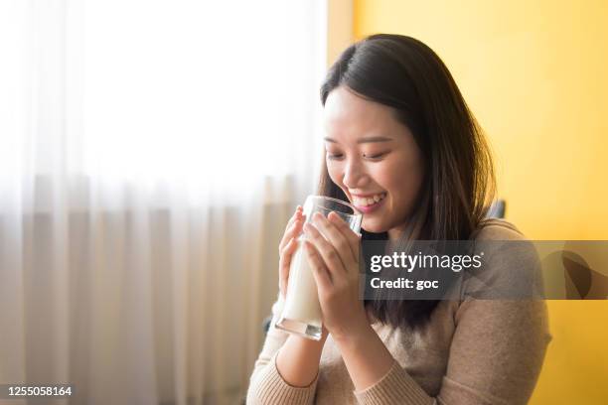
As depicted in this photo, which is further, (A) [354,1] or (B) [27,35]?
(A) [354,1]

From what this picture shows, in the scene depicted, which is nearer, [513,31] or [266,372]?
[266,372]

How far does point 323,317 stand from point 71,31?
1298 mm

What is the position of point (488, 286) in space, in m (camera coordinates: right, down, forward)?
(0.24, 0.11, 0.70)

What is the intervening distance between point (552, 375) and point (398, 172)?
0.74 metres

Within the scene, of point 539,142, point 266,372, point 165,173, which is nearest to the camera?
point 266,372

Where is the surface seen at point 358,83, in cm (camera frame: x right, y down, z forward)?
(8, -17, 75)

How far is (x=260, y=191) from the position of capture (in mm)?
1966

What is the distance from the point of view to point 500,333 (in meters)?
0.66

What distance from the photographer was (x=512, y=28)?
49.8 inches

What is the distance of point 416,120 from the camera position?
2.43ft

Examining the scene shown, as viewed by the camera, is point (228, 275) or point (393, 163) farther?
point (228, 275)

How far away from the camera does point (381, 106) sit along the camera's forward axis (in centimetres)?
73

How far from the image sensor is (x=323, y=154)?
896mm

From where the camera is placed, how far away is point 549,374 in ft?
3.89

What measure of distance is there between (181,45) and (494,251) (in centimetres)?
136

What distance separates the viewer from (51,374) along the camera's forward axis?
1.65m

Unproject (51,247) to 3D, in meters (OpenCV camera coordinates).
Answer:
(-0.77, 0.14, 1.62)

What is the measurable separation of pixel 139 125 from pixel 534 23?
46.5 inches

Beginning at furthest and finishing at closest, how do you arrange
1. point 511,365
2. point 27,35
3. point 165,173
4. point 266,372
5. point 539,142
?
point 165,173
point 27,35
point 539,142
point 266,372
point 511,365

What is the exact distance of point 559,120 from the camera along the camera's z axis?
1136 millimetres

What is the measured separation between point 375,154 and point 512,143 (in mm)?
678

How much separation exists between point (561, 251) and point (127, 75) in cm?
133
